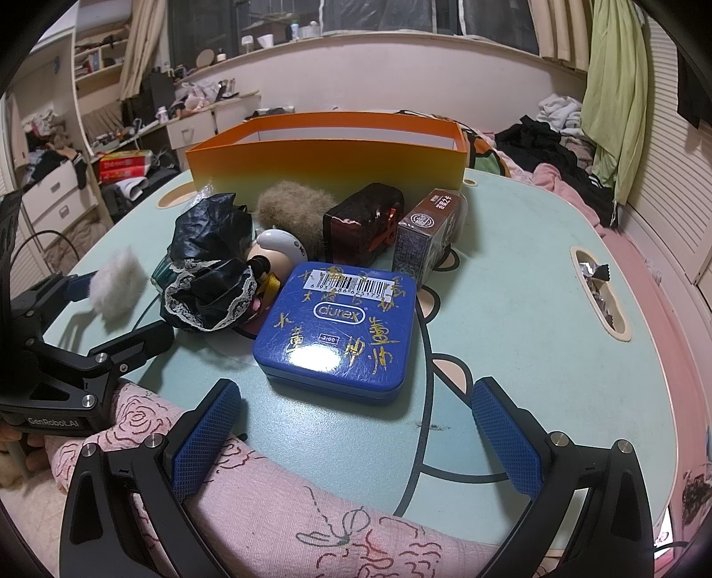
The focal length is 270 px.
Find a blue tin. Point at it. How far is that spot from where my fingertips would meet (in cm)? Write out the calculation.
Where the fingertips would meet: pixel (357, 378), depth ≈ 12.9 cm
Blue tin: pixel (337, 330), depth ≈ 11.5 cm
Forward = object depth − fingertip depth = 11.5 − 12.9 = -1.4 cm
Right of the fingertips ≈ -0.9 cm
Down from the fingertips ≈ -2.5 cm
Straight-line distance = √(forward² + right² + down²) = √((-1.4)² + (-0.9)² + (-2.5)²) = 3.0 cm
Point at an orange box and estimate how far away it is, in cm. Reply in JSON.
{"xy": [337, 153], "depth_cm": 16.0}
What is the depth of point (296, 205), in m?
0.16
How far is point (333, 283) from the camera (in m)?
0.13
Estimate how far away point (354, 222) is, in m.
0.14
